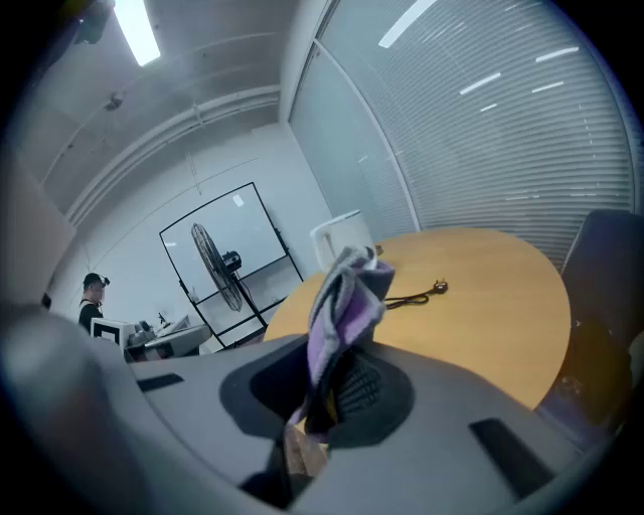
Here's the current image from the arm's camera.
<question>What depth does the camera see the point at (182, 223) at? I need it in centimetres. Just the number.</question>
<answer>132.3</answer>
<question>Work out how far the point at (258, 164) is from the camera's viewpoint. I need it in centimetres. Just the number.</question>
<answer>172.7</answer>
<question>For the point at (463, 258) and the point at (418, 140), which is farther from the camera?</question>
<answer>point at (418, 140)</answer>
